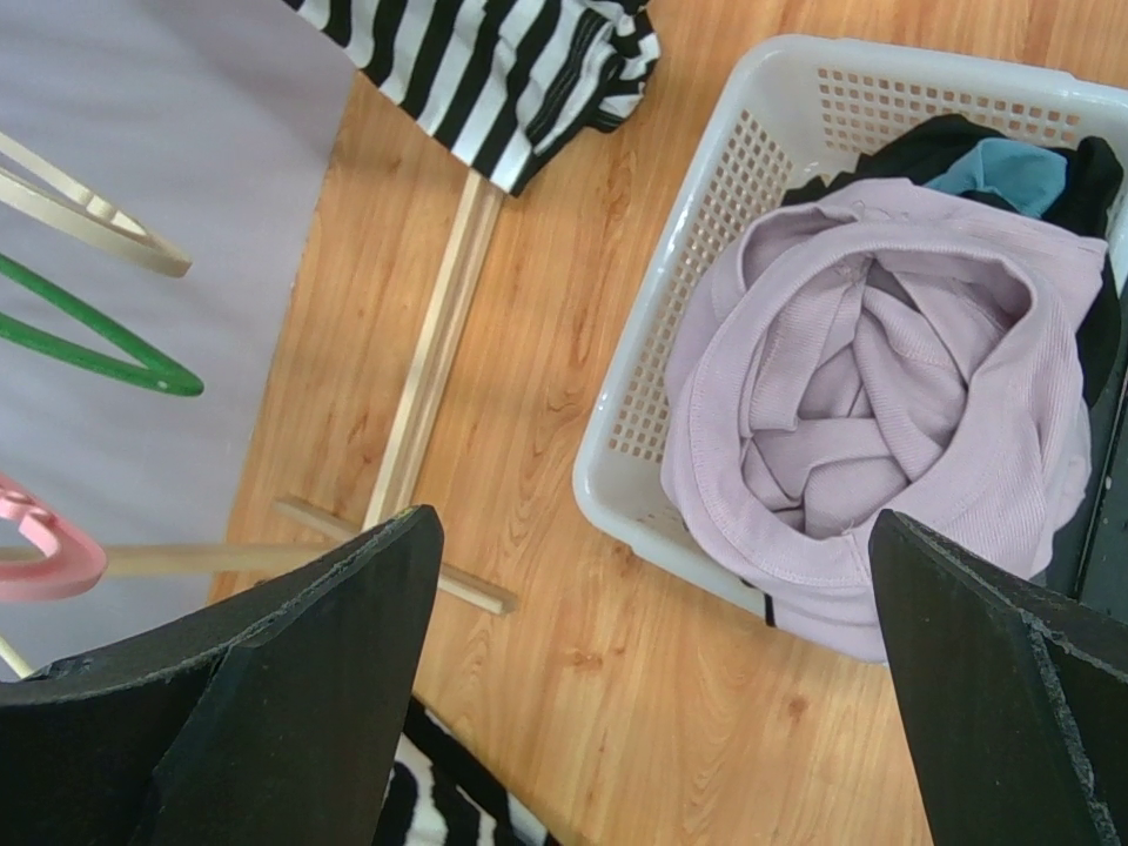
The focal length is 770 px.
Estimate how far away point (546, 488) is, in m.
0.638
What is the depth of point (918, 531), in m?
0.127
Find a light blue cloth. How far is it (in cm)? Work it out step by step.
Position in the image: (1006, 168)
Edge pixels: (957, 160), (1062, 190)
Size in pixels = √((1062 - 957)² + (190 - 160)²) = 109 px
Actual size ≈ 6.3 cm
Distance from the camera = focal length · actual size / size in pixels = 770 · 6.3 / 109 = 44.5 cm
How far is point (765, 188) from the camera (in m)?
0.560
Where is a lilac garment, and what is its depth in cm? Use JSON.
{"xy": [875, 371], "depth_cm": 35.3}
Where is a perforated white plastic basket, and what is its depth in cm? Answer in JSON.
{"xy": [823, 98], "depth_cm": 52.1}
